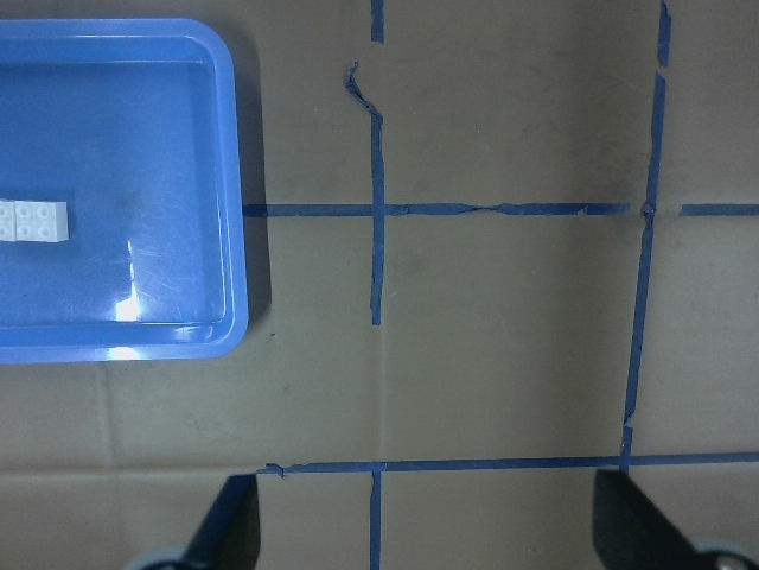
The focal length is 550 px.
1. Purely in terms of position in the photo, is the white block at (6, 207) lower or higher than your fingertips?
Higher.
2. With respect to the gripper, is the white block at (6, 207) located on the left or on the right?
Left.
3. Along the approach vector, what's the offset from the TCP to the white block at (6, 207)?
289 millimetres.
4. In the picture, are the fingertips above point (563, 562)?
Yes.
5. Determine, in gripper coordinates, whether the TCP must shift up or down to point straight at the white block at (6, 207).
Up.
